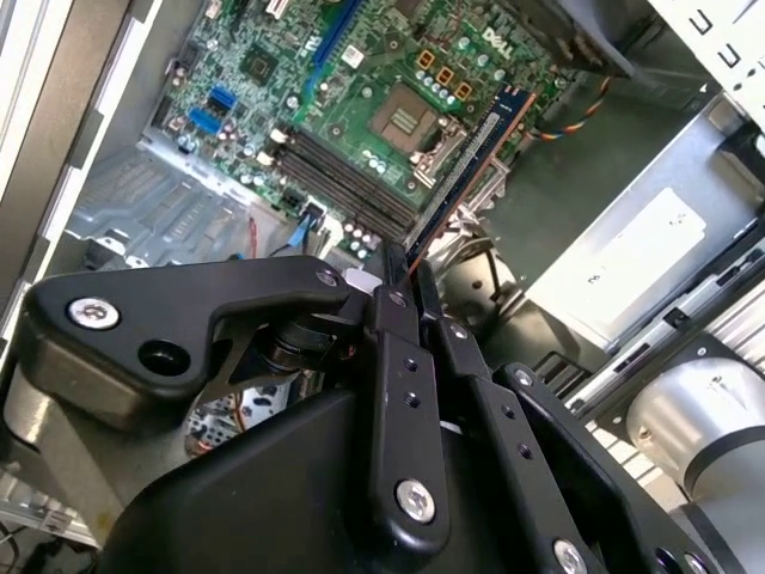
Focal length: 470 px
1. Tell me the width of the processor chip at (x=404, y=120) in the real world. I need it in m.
0.042 m wide.
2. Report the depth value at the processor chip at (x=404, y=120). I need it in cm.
Close to 36.9 cm.
